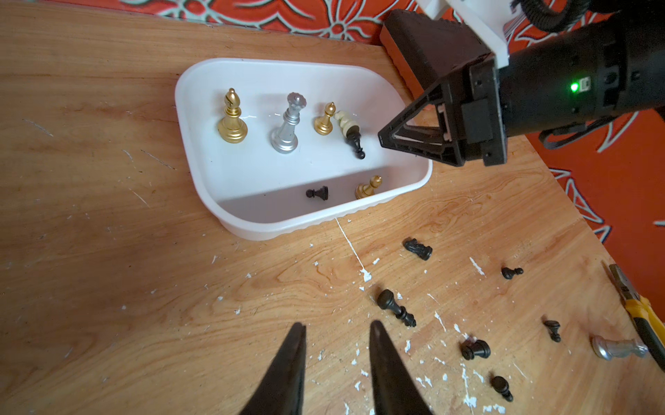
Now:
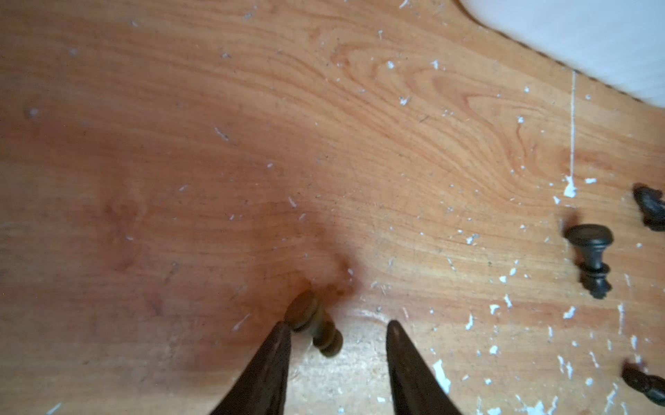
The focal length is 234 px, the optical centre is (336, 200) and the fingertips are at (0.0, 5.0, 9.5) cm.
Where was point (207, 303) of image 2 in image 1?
out of view
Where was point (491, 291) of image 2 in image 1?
[350, 376]
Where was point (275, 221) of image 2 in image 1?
out of view
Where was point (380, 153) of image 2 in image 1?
[235, 354]
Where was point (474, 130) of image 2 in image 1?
[290, 291]
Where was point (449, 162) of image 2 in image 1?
[283, 322]
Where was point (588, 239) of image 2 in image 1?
[385, 302]
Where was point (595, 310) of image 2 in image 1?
[423, 330]
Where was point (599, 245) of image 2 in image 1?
[390, 303]
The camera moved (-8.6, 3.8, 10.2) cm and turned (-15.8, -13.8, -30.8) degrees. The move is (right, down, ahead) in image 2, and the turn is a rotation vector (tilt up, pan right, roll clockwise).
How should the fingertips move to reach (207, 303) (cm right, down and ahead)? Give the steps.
In image 1: out of view, so can't triangulate
Estimated depth ≈ 9.5 cm
Right of the camera ≈ -5.2 cm
Down from the camera ≈ 3.9 cm
From the fingertips = (right, down, depth) − fingertips = (-5.2, 3.9, 9.5) − (0.0, 5.0, 9.5) = (-5.2, -1.1, 0.0) cm
Is that point where the fingertips would close? no
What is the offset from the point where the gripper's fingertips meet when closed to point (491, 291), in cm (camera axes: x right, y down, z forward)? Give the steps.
In image 1: (350, 376)
Lens distortion: small
With the camera's turn undone = (350, 376) rotated by (15.8, 13.8, 30.8) degrees = (335, 292)
Parallax in x = 335 − 491 = -156 px
Pixels from centre = 335 − 336 = -1 px
Depth = (focal length × move right − pixels from centre × move ahead) / parallax = (234 × (-8.6) − (-1) × 10.2) / (-156) = (-2012.4 − (-10.2)) / (-156) = -2002.2 / (-156) = 12.8 cm
Right of the camera ≈ 8.5 cm
Down from the camera ≈ 4.7 cm
From the fingertips = (right, down, depth) − fingertips = (8.5, 4.7, 12.8) − (0.0, 5.0, 9.5) = (8.5, -0.3, 3.3) cm
Is that point where the fingertips would close? no
